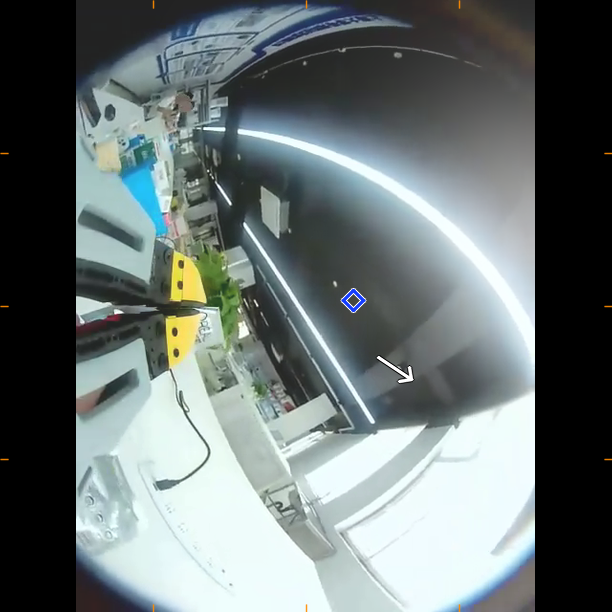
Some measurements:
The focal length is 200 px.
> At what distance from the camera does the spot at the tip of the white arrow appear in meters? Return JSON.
{"estimate_m": 2.43}
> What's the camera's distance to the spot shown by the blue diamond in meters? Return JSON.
{"estimate_m": 2.97}
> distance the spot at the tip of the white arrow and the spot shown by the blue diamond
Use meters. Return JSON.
{"estimate_m": 1.44}
